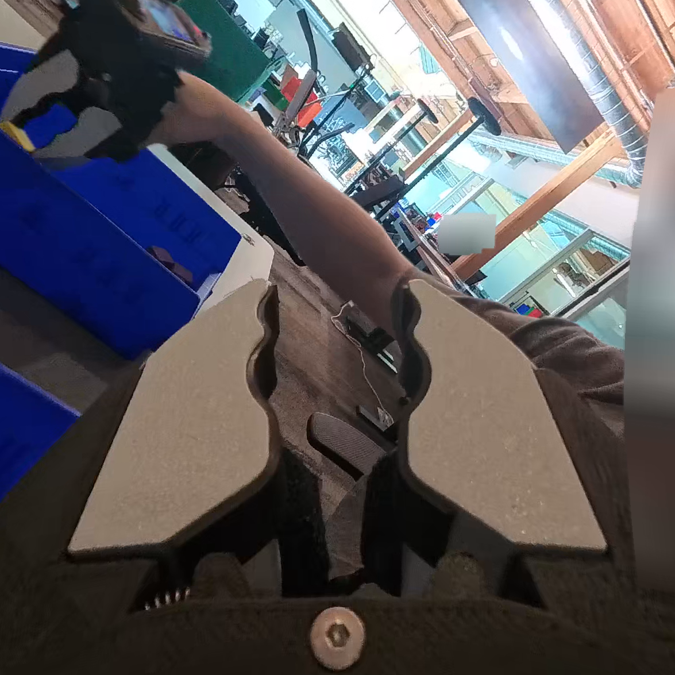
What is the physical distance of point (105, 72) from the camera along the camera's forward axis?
0.366m

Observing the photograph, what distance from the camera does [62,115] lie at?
1.661 ft

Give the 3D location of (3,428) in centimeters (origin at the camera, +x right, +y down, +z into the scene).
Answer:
(-15.4, 4.2, 21.8)

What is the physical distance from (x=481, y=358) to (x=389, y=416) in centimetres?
293.9

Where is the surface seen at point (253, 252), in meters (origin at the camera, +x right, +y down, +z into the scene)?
(-0.161, -0.168, 0.895)

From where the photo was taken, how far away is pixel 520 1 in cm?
365.3

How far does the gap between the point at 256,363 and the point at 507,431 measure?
0.163ft

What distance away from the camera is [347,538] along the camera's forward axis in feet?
1.473

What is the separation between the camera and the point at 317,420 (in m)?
0.680

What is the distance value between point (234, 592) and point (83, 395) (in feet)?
1.184

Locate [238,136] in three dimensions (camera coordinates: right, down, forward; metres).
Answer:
(-0.097, -0.201, 0.454)

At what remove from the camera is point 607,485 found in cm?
7.0

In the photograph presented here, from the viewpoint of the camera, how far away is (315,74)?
1852 mm

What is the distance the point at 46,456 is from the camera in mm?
77

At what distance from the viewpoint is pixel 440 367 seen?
93mm
